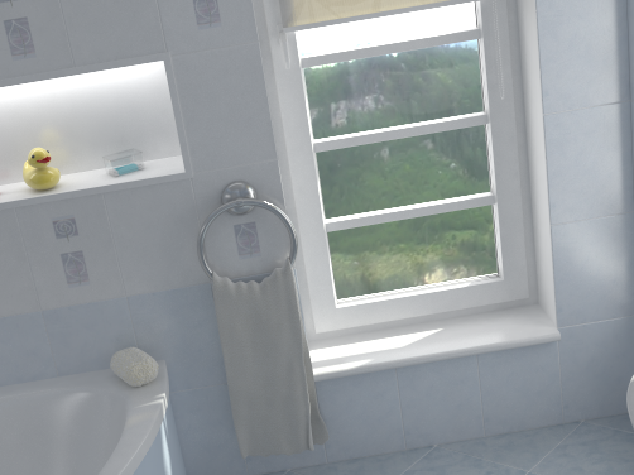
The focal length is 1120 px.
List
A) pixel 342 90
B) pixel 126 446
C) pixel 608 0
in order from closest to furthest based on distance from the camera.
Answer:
1. pixel 126 446
2. pixel 608 0
3. pixel 342 90

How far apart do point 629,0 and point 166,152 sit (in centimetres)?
138

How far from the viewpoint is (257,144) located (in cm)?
317

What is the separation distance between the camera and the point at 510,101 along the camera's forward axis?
11.1ft

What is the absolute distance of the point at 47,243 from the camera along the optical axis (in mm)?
3201

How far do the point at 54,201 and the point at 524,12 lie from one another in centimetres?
144

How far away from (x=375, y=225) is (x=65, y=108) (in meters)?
1.00

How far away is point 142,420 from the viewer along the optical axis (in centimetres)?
299

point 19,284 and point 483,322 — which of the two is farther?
point 483,322

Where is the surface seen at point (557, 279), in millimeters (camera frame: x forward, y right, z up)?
(3380, 722, -128)

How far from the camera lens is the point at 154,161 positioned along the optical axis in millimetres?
3341

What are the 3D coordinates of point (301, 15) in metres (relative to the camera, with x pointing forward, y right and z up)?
(3.24, -0.05, 0.63)

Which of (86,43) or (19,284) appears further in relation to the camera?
(19,284)

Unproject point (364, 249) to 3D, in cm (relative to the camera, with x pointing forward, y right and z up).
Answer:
(351, 15, -4)

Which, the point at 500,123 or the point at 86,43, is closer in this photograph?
the point at 86,43

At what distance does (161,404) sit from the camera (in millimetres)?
3064

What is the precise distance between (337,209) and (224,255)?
1.36 ft

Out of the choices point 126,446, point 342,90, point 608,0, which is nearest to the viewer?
point 126,446

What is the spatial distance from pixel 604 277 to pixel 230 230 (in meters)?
1.13

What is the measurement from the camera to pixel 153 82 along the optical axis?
10.8 ft

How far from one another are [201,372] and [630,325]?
1.32 m

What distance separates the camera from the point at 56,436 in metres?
3.26

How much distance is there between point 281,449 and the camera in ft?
11.1
